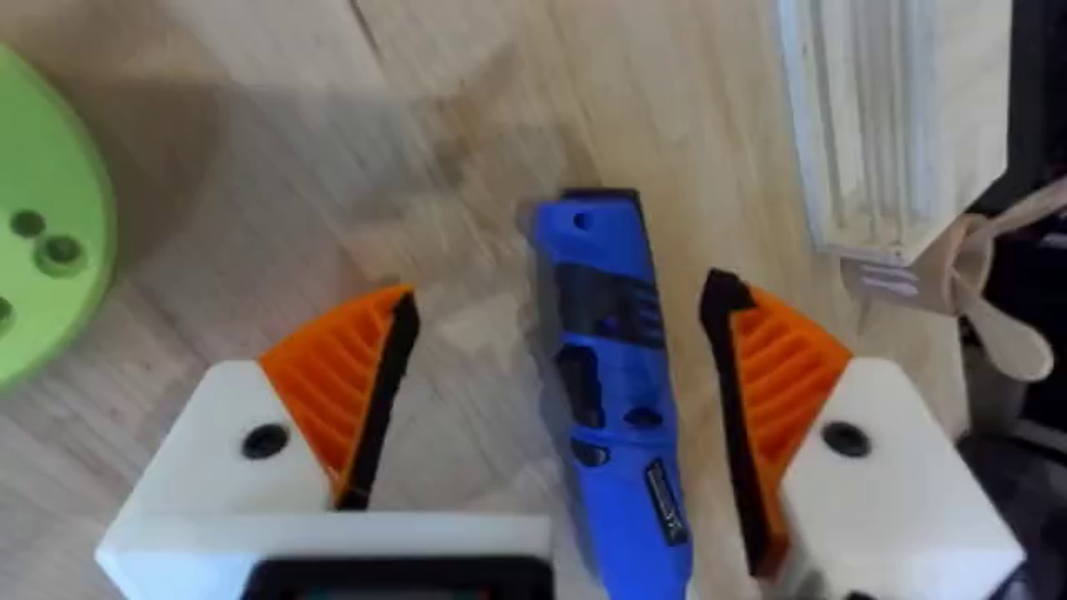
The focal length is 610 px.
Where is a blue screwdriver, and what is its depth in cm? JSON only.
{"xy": [609, 415], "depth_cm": 23.1}
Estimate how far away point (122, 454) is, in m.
0.18
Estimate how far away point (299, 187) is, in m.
0.20
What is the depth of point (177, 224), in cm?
17.8
